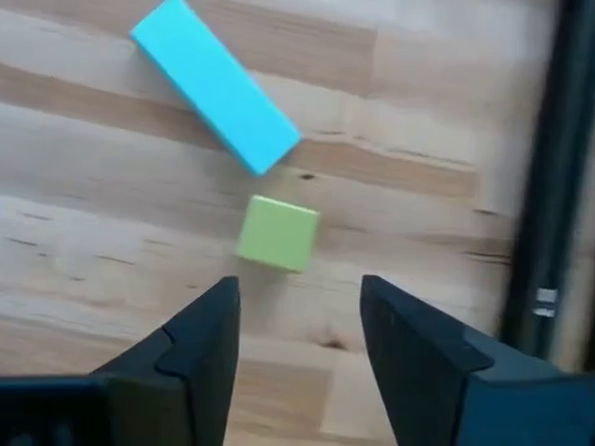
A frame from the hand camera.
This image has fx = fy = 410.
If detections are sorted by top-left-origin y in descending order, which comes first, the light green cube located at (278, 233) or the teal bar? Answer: the light green cube
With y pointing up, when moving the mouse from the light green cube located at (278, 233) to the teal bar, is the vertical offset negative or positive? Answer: positive
